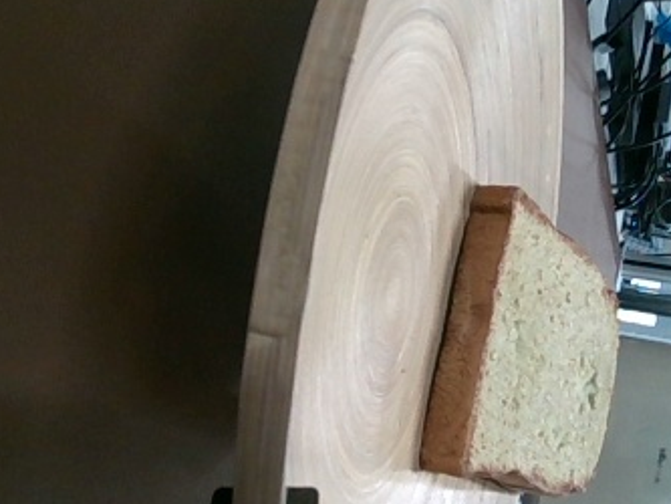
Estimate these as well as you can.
Check which of the bread at x=524, y=343 and the point at x=87, y=490 is farther from the camera.
Comparing how far the bread at x=524, y=343 and the point at x=87, y=490 are from the camera, the farther is the bread at x=524, y=343.
I want to know how far the point at x=545, y=438 is from the camera.
The camera sees the point at x=545, y=438 at a depth of 322 millimeters.
camera to the point at x=59, y=156 distance pls
In camera coordinates, the point at x=59, y=156 has a depth of 165 millimeters.
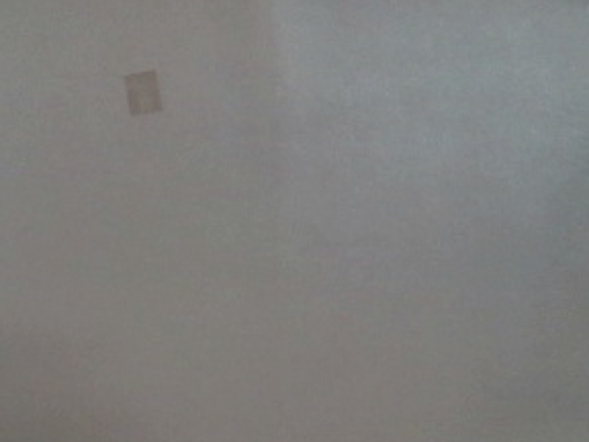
I want to know how far the point at x=450, y=62 is from the camera.
The camera sees the point at x=450, y=62 at a depth of 605 millimeters.
camera to the point at x=142, y=406 distance pls
In camera coordinates, the point at x=142, y=406 has a depth of 580 millimeters.
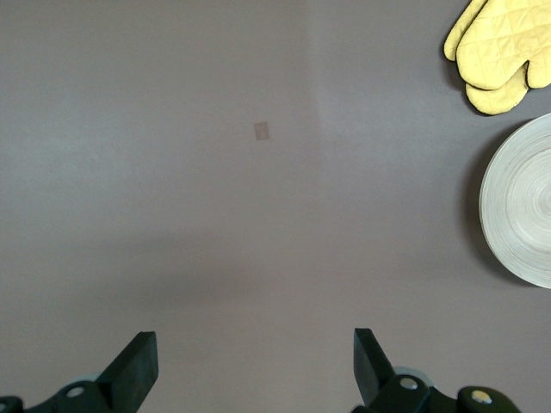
I want to know how far the yellow oven mitt at x=500, y=52 is from the camera.
The camera sees the yellow oven mitt at x=500, y=52 at a depth of 530 millimeters.
camera to the point at x=512, y=21 distance pls
In camera coordinates, the point at x=512, y=21 has a depth of 530 millimeters.
